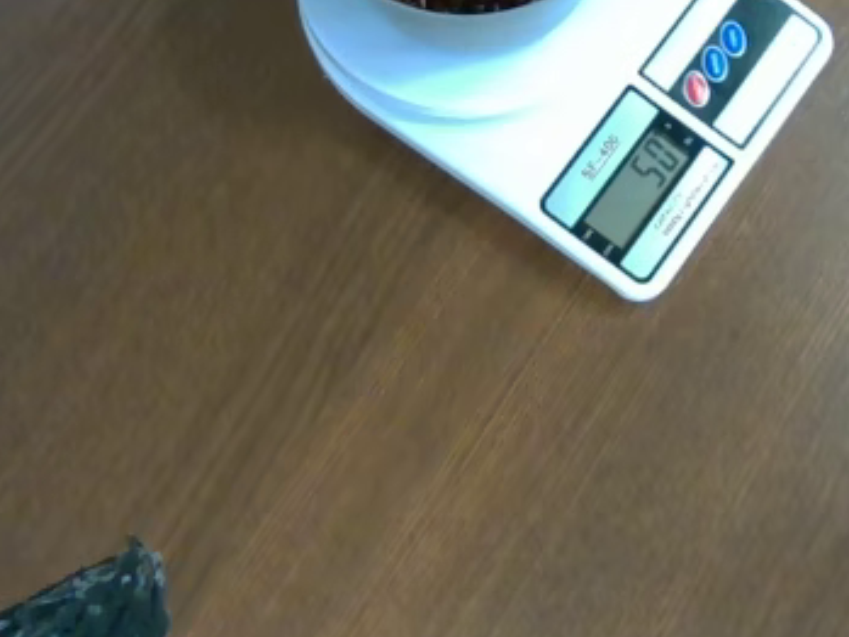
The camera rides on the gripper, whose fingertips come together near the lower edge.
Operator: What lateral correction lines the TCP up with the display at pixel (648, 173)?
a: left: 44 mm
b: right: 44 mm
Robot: b
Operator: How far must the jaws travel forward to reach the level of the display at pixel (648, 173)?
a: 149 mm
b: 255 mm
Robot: b
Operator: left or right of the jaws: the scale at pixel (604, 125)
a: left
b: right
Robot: b
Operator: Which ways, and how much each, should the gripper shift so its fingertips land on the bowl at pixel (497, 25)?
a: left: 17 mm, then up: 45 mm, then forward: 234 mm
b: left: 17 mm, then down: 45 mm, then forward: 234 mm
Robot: a
